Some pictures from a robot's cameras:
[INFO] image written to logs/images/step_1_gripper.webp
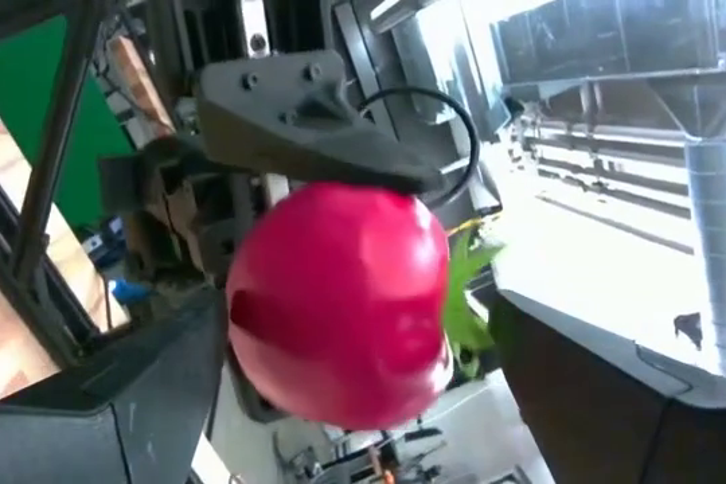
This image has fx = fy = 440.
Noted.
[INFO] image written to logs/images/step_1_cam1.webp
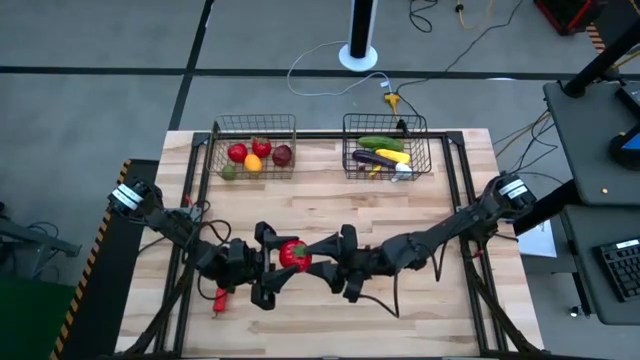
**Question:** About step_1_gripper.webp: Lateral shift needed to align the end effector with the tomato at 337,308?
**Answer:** 9 mm to the left

